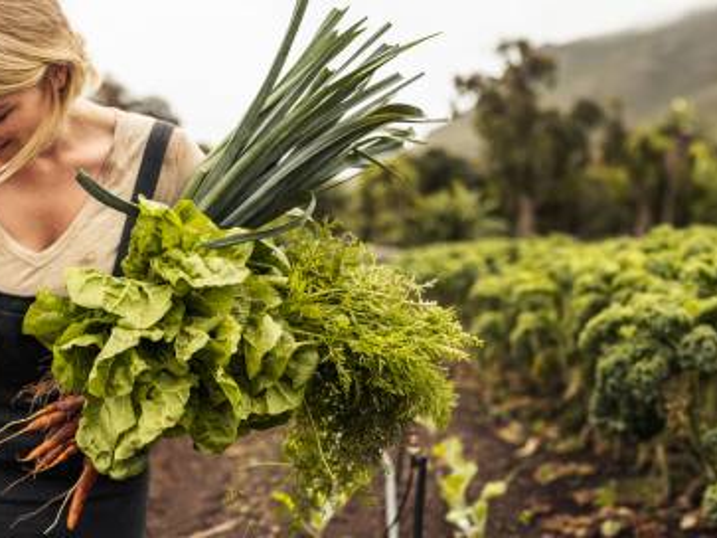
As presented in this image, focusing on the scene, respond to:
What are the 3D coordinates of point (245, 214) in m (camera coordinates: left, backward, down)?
(0.25, -2.39, -0.12)

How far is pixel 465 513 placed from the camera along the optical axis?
182 inches

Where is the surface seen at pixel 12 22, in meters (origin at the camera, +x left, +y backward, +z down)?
(0.66, -2.06, -0.47)

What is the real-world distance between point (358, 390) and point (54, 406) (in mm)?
606

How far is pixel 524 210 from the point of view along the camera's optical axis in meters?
27.6

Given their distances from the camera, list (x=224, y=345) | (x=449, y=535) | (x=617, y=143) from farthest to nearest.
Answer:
(x=617, y=143)
(x=449, y=535)
(x=224, y=345)

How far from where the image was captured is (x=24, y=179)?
2.33 meters

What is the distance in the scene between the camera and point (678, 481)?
5.47 m

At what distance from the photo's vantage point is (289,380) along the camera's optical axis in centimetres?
208

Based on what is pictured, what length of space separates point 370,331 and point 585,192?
27.8 m

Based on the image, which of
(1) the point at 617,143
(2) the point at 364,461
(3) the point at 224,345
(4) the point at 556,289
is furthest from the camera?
(1) the point at 617,143

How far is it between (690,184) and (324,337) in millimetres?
28768

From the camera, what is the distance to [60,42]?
7.04 ft

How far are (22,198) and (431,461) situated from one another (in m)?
4.45

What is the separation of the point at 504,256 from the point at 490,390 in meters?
2.92

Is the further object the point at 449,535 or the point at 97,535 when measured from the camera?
the point at 449,535

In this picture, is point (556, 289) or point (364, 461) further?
point (556, 289)

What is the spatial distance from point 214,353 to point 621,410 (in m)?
2.89

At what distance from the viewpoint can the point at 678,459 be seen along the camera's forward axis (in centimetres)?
582

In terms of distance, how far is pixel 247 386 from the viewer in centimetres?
204

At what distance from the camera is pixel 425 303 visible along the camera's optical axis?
2310 millimetres

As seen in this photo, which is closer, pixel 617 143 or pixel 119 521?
pixel 119 521

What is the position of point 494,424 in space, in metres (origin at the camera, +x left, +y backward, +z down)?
(-1.00, -7.75, 1.14)
